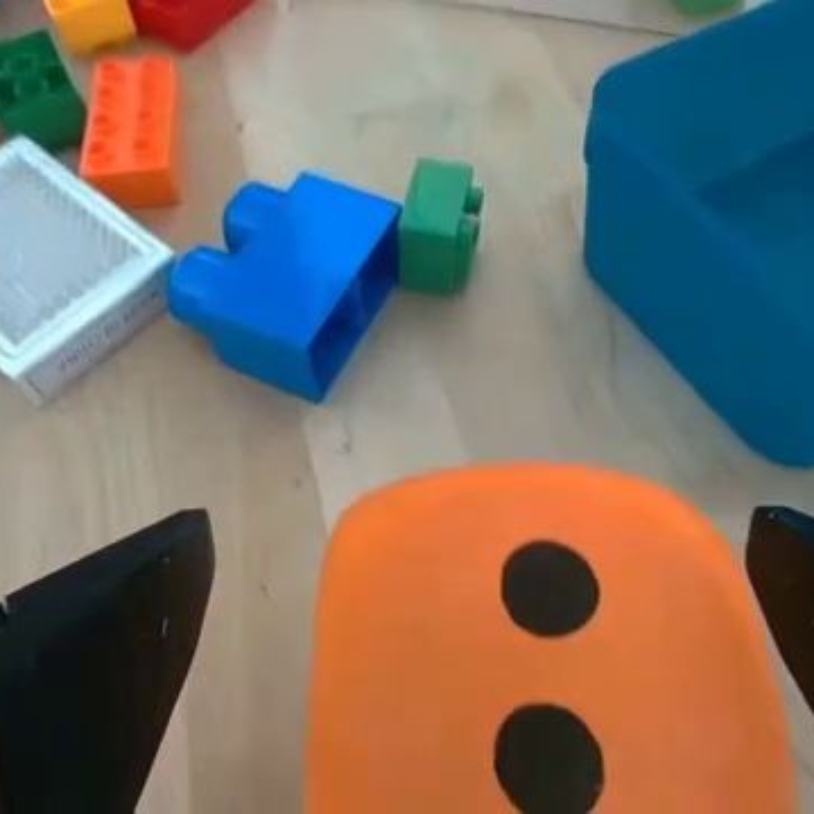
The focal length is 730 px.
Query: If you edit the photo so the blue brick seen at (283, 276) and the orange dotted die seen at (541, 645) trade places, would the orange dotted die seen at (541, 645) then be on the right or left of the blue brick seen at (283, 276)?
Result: left
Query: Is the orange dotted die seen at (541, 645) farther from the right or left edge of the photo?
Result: left
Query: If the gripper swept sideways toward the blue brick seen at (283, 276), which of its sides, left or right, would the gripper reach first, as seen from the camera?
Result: right
